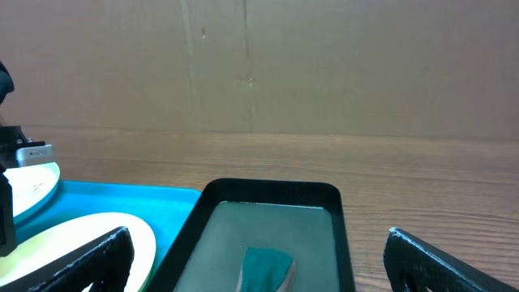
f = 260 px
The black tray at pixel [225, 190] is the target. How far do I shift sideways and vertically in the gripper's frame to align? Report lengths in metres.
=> The sideways and vertical offset from the gripper's axis to the black tray at pixel [225, 190] is 0.048 metres left and 0.153 metres down.
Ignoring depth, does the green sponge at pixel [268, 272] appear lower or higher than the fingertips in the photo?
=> The green sponge at pixel [268, 272] is lower in the photo.
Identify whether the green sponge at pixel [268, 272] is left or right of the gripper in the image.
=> right
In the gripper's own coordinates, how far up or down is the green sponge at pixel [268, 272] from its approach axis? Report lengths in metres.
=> The TCP, moving up or down in the gripper's own frame to center on the green sponge at pixel [268, 272], needs to go 0.151 metres down.
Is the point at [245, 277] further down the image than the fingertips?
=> Yes.
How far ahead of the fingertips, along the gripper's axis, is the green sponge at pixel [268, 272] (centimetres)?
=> That'd be 11.2 centimetres.
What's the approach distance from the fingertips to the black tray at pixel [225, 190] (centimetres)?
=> About 25.7 centimetres along the axis.
